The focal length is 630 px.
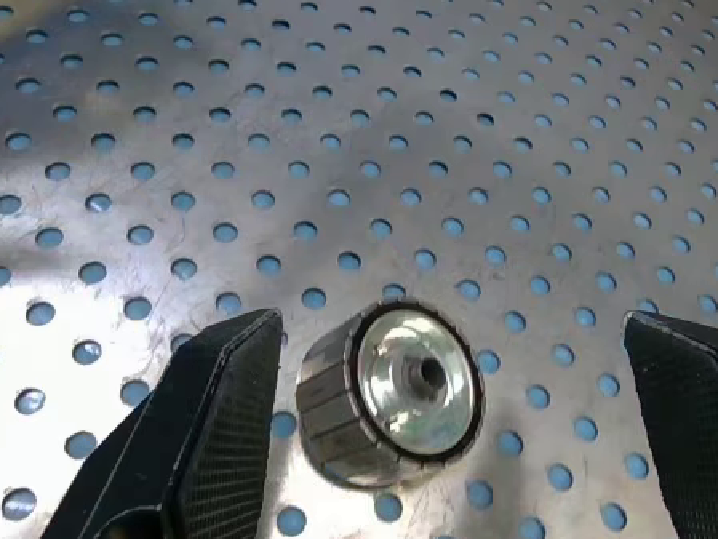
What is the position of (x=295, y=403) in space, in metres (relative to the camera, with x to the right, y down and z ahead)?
(-0.015, 0.031, 0.148)

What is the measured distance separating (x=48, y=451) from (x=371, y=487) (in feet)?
0.227

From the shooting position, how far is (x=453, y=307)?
0.173 meters

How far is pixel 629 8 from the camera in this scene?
0.261 m

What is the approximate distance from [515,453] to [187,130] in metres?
0.126

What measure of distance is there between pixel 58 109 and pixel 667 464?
174 mm

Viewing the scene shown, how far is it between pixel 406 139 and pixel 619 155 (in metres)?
0.076

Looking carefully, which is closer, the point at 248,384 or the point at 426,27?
the point at 248,384

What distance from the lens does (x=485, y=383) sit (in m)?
0.162

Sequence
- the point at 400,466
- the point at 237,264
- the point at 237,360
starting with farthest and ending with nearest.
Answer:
the point at 237,264
the point at 400,466
the point at 237,360

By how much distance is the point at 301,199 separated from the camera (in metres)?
0.180

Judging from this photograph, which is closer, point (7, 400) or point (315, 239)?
point (7, 400)

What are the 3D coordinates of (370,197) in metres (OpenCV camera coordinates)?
(0.003, -0.021, 0.186)

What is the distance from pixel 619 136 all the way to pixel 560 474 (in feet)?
0.411

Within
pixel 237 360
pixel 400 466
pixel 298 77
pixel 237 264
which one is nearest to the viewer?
pixel 237 360

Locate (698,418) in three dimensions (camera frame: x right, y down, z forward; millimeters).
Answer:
(44, 19, 79)

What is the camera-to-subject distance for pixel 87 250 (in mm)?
159

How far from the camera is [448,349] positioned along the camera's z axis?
13.2cm

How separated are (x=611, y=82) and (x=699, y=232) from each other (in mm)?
69

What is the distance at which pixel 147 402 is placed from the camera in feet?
0.241

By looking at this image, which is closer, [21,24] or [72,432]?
[72,432]

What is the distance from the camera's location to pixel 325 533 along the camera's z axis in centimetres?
13.7

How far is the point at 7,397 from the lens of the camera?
0.451 feet
